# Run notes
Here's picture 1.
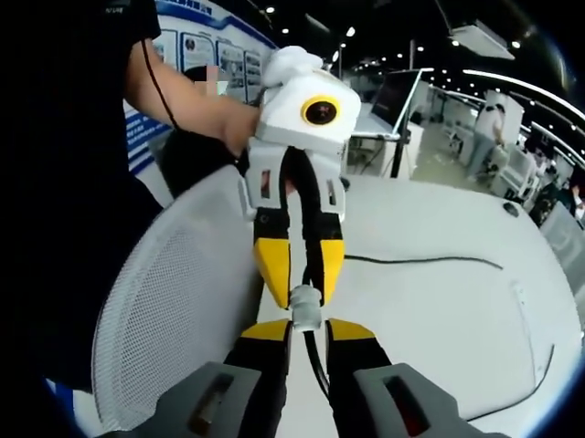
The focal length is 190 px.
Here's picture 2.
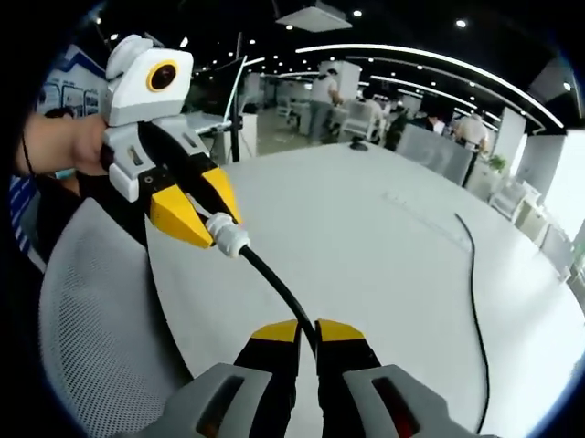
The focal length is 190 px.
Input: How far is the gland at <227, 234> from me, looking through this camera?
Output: approximately 10.8 centimetres
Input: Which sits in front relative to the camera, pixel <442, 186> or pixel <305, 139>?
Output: pixel <442, 186>
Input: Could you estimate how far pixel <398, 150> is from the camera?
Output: approximately 97.6 centimetres
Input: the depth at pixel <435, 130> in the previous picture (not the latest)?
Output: approximately 378.3 centimetres
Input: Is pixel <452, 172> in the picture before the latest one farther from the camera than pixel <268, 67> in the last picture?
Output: no
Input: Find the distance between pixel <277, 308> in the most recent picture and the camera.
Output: approximately 24.2 centimetres
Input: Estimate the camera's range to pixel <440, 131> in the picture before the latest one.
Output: approximately 356.3 centimetres
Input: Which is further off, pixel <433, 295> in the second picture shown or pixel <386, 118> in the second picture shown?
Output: pixel <386, 118> in the second picture shown
